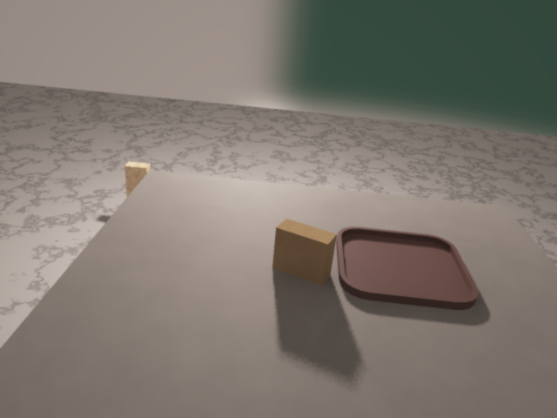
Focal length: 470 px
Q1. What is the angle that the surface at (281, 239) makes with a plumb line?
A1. 0°

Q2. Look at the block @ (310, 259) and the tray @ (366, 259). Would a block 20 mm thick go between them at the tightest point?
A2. nope

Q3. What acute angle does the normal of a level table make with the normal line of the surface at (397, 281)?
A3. 0°

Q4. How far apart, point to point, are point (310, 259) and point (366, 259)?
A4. 130 mm

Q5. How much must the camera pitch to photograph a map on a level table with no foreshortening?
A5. 64°

